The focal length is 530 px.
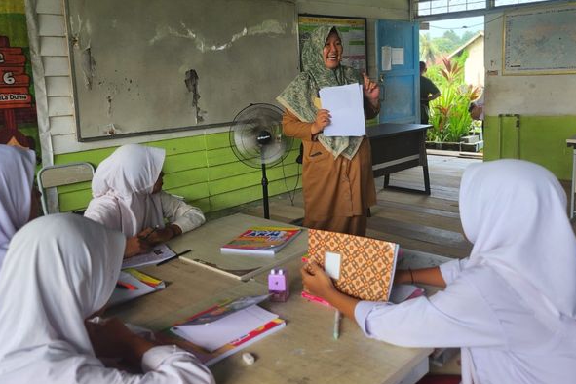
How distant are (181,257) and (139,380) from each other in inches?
39.1

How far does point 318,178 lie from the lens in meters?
3.11

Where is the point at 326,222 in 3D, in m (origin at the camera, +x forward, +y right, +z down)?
(3.15, 0.23, 0.18)

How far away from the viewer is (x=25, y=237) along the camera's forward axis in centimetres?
106

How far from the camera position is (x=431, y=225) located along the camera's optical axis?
4671 mm

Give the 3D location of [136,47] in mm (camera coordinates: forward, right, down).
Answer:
(4199, -1201, -1151)

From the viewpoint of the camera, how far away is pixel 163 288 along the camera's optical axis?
178 centimetres

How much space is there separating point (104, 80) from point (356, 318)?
3.30 m

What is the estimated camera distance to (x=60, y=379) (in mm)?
1003

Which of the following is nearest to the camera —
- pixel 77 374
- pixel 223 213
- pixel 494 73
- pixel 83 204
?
pixel 77 374

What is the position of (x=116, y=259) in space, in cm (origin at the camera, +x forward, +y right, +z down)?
(125, -40, 16)

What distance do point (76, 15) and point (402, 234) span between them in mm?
3057

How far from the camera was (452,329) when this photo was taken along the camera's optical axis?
4.10ft

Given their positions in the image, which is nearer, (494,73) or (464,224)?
(464,224)

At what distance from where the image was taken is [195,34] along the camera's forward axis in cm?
458

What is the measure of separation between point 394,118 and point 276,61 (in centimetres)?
220

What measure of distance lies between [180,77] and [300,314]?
3424mm

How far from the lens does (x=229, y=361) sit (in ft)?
4.21

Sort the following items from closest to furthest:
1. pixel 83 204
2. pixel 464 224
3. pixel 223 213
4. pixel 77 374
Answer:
1. pixel 77 374
2. pixel 464 224
3. pixel 83 204
4. pixel 223 213

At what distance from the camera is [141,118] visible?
4.32m

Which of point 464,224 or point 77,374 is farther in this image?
point 464,224

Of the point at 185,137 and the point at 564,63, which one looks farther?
the point at 564,63

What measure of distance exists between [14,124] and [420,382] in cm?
321
